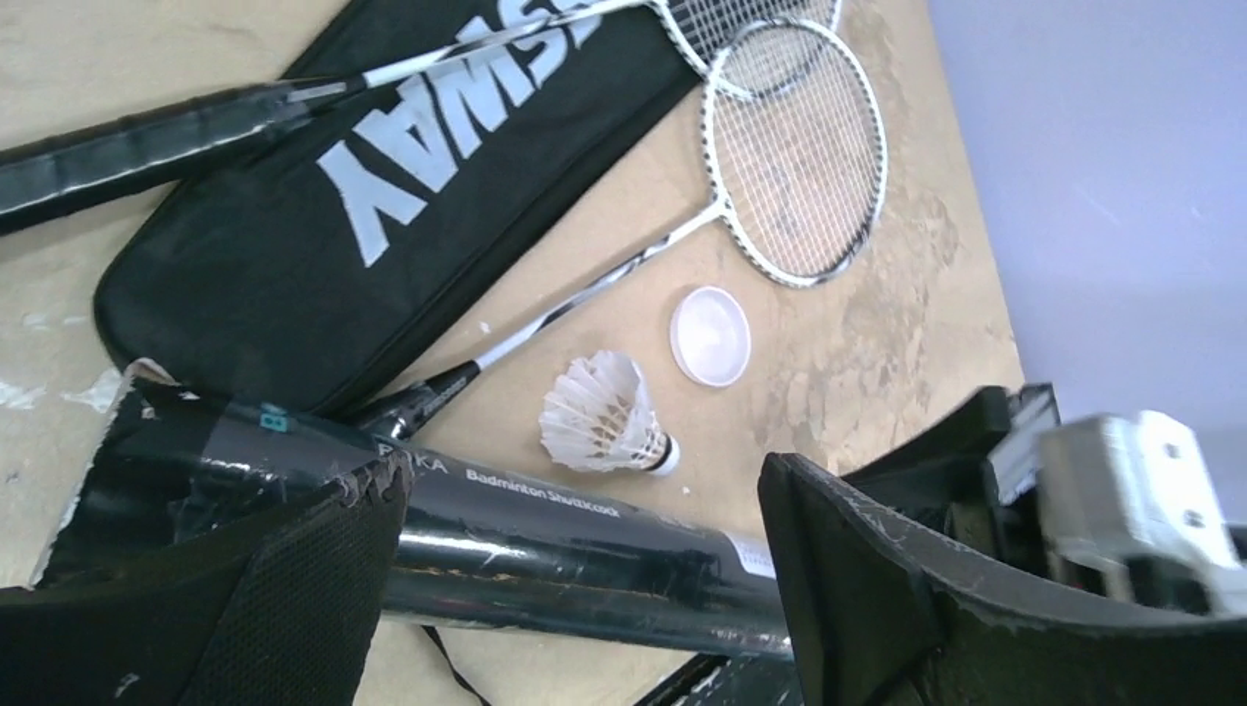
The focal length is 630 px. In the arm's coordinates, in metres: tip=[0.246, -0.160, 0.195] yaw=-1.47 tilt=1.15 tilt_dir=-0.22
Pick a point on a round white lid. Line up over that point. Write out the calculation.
Round white lid: pixel (709, 336)
Going straight down, the gripper lands at: (457, 475)
Error right in the picture ≈ 0.201 m
Error up in the picture ≈ 0.100 m
Picture right, in the arm's axes = (cos(yaw), sin(yaw)) = (cos(-1.47), sin(-1.47)) = (0.101, -0.995)
Picture up, in the arm's axes = (-sin(yaw), cos(yaw)) = (0.995, 0.101)
Move = error right * picture right + error up * picture up = 0.201 * (0.101, -0.995) + 0.100 * (0.995, 0.101) = (0.120, -0.190) m
Target = tip + move = (0.246, -0.160) + (0.120, -0.190) = (0.366, -0.350) m
Distance to move = sqrt(0.120^2 + (-0.190)^2) = 0.225 m
Lined up before moving (within 0.02 m)? 0.225 >= 0.02, so no
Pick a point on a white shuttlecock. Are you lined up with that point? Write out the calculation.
White shuttlecock: pixel (606, 416)
Going straight down, the gripper lands at: (457, 475)
Error right in the picture ≈ 0.112 m
Error up in the picture ≈ 0.038 m
Picture right, in the arm's axes = (cos(yaw), sin(yaw)) = (cos(-1.47), sin(-1.47)) = (0.101, -0.995)
Picture up, in the arm's axes = (-sin(yaw), cos(yaw)) = (0.995, 0.101)
Move = error right * picture right + error up * picture up = 0.112 * (0.101, -0.995) + 0.038 * (0.995, 0.101) = (0.049, -0.108) m
Target = tip + move = (0.246, -0.160) + (0.049, -0.108) = (0.295, -0.268) m
Distance to move = sqrt(0.049^2 + (-0.108)^2) = 0.119 m
Lined up (within 0.02 m)? 0.119 >= 0.02, so no
